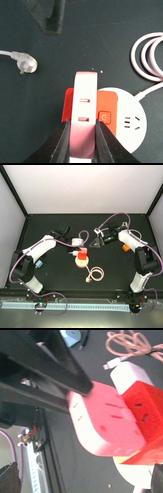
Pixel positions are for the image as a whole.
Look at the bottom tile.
the pink plug near (x=107, y=420) left/right of gripper: Right.
